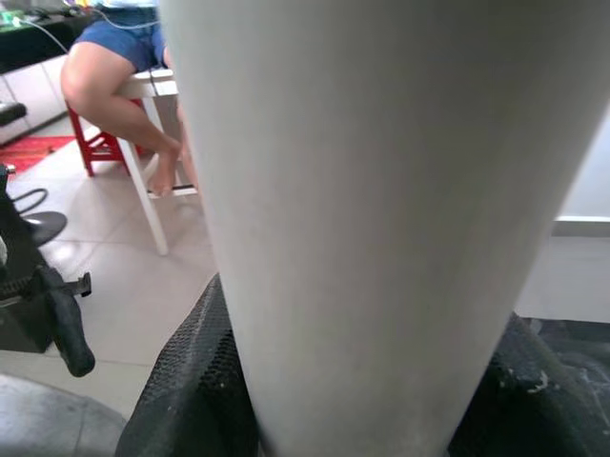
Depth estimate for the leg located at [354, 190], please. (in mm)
49 mm
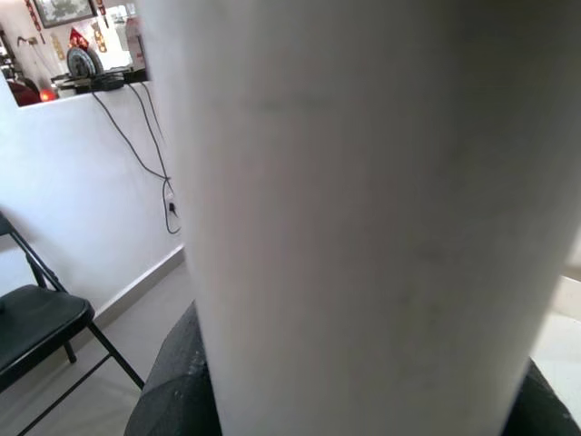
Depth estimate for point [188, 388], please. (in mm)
65 mm
